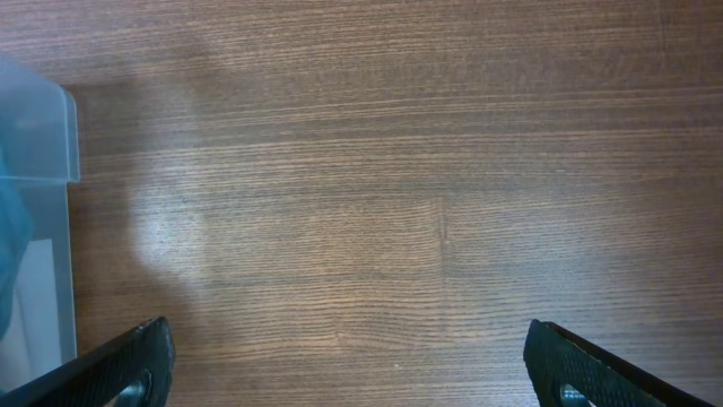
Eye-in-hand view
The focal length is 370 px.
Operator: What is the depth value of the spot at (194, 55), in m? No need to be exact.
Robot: 0.26 m
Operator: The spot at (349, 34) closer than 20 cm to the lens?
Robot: No
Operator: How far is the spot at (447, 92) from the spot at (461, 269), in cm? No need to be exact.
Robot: 13 cm
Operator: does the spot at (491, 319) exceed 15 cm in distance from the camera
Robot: Yes
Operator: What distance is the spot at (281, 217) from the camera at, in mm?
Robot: 257 mm
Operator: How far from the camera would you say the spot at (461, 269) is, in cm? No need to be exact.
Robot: 25 cm
